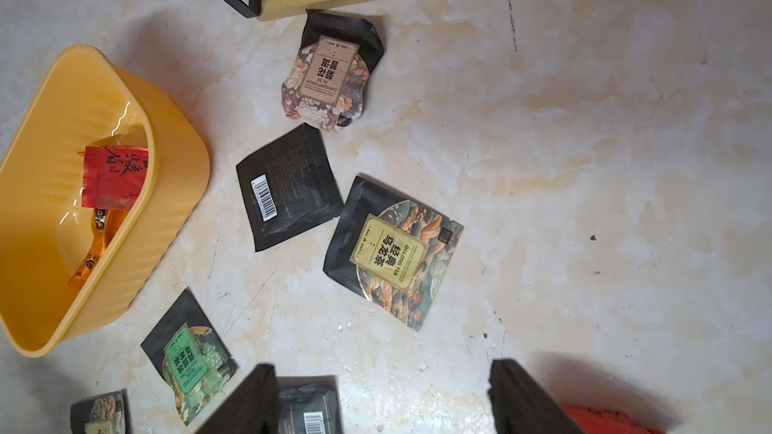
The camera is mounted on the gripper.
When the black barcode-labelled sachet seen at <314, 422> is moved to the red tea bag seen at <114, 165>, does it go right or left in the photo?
Left
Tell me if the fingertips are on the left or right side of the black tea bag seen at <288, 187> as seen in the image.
Right
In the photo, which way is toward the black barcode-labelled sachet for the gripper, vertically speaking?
Down
